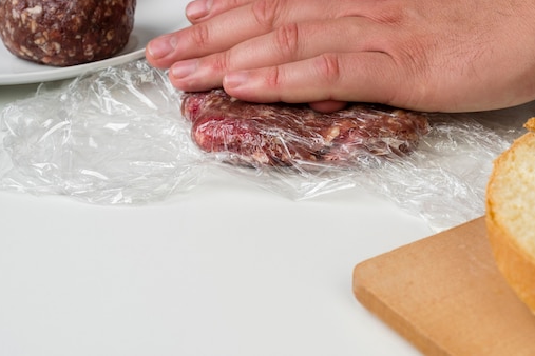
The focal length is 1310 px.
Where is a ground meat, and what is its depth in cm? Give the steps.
Pixel: (298, 130)
Edge pixels: (192, 125), (426, 132)
Size in pixels = √((426 - 192)² + (132 - 125)²) = 234 px
Actual size ≈ 11.1 cm
Depth = focal length × actual size / size in pixels = 1310 × 11.1 / 234 = 62.1 cm
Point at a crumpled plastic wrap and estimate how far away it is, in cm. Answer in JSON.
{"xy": [167, 161], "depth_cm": 62.5}
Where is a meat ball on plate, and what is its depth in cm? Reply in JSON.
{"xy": [67, 15], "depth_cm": 69.2}
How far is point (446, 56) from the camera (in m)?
0.638
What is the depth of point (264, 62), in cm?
66.2
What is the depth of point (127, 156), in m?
0.632
